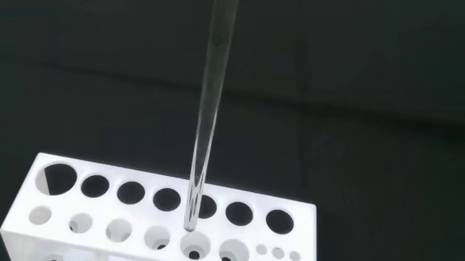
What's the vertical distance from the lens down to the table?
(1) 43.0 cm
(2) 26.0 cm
(1)

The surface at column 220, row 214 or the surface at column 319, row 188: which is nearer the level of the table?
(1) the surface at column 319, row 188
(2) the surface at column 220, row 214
(1)

